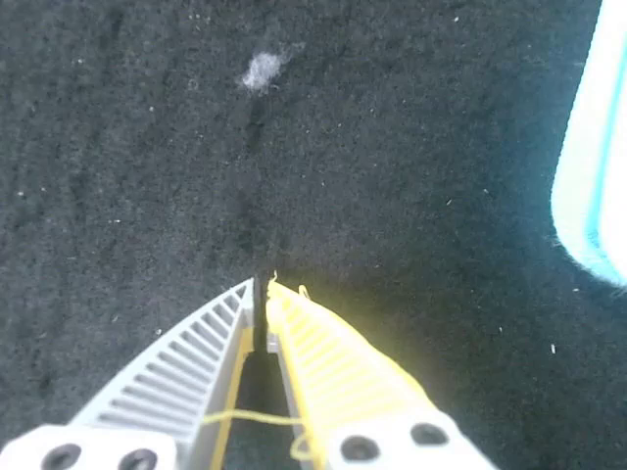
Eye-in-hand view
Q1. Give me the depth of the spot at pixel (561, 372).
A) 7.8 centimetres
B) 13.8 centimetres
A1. B

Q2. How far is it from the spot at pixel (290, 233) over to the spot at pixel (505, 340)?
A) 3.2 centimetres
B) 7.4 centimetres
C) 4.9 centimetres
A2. B

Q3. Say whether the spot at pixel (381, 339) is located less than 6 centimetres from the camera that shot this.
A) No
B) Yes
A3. A

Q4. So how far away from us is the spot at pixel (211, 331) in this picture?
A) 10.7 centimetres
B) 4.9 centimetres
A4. A

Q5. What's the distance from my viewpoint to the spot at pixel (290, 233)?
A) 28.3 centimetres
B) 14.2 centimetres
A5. B

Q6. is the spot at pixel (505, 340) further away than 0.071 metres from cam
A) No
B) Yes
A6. B

